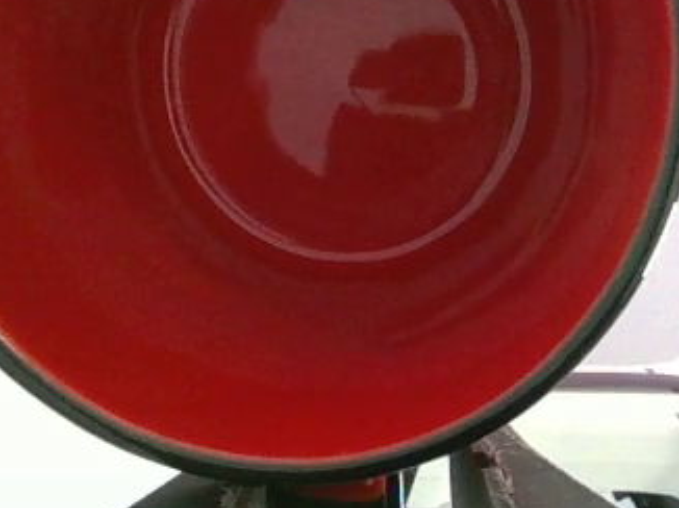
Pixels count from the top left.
How much more must the gripper move forward for its fingers to be level with the red mug near (278,113)?
Answer: 29 millimetres
How big is the sideways gap from the hand to the red mug near (278,113), and which way?
Answer: 16 millimetres to the left
